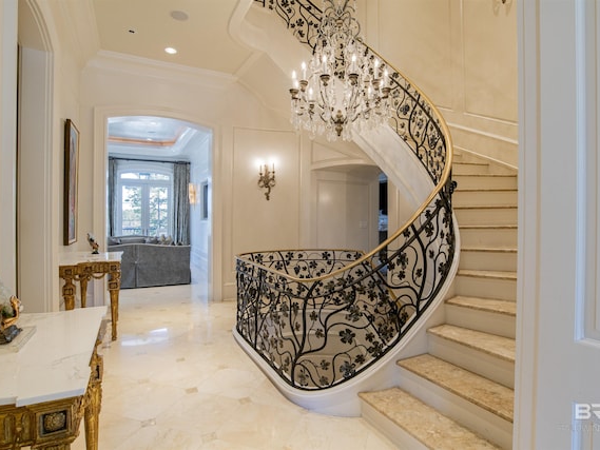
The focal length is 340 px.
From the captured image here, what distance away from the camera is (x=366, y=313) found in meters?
2.83

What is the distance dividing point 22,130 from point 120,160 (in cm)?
935

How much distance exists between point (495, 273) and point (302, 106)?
244cm

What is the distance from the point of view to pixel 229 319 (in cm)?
493

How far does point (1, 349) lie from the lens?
1239 millimetres

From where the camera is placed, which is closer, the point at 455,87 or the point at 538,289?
the point at 538,289

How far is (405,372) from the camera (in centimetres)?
243

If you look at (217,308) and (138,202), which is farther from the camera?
(138,202)

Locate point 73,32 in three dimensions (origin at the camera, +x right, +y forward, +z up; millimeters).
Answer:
(-2658, 4092, 2266)

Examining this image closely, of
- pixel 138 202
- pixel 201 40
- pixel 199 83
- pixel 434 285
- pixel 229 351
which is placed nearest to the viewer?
pixel 434 285

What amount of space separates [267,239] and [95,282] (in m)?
2.76

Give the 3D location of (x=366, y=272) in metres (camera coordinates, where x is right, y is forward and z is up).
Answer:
(0.52, 2.68, -0.37)

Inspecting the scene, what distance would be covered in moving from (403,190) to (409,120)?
83cm

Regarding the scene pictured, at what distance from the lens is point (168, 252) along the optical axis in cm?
744

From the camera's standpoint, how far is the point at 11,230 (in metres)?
1.84

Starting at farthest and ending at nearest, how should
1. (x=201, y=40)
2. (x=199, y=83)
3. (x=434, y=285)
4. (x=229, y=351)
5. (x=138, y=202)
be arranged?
(x=138, y=202) → (x=199, y=83) → (x=201, y=40) → (x=229, y=351) → (x=434, y=285)

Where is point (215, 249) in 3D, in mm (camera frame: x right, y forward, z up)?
(-1455, 5970, -420)

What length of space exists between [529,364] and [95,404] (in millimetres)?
2097

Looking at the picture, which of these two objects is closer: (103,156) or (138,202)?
(103,156)

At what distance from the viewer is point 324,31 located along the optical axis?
382cm

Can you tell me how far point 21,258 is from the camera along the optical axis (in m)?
2.53

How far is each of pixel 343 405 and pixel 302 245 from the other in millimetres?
4130

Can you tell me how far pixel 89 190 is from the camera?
201 inches
